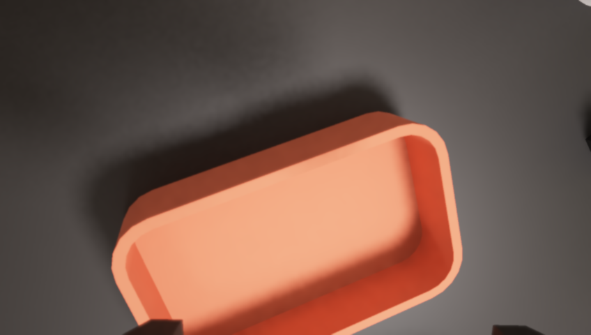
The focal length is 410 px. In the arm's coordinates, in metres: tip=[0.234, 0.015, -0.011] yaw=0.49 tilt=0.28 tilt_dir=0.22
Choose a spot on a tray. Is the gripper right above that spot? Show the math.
Tray: pixel (297, 235)
Spot straight below the gripper: (272, 211)
Gap right in the picture ≈ 0.010 m
Gap up in the picture ≈ -0.011 m
Picture right, in the arm's axes = (cos(yaw), sin(yaw)) = (cos(0.49), sin(0.49)) = (0.882, 0.471)
Picture up, in the arm's axes = (-sin(yaw), cos(yaw)) = (-0.471, 0.882)
Move = gap right * picture right + gap up * picture up = 0.010 * (0.882, 0.471) + (-0.011) * (-0.471, 0.882) = (0.014, -0.005) m
Target = tip + move = (0.234, 0.015) + (0.014, -0.005) = (0.248, 0.010) m
Distance to move = sqrt(0.014^2 + (-0.005)^2) = 0.015 m
Lined up (within 0.02 m)? 0.015 < 0.02, so yes
